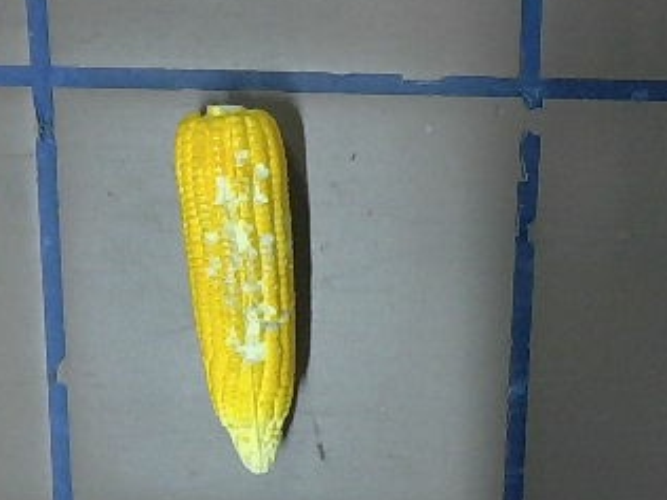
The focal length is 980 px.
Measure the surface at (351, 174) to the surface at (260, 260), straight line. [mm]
They're about 67 mm apart.

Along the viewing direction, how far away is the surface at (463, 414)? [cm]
Its depth is about 50.9 cm.

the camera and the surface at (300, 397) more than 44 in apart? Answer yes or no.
no

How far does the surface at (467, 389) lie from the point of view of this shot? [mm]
It's roughly 506 mm from the lens.

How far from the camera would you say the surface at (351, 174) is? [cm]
About 48.4 cm from the camera.

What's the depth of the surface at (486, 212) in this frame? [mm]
That's 482 mm.

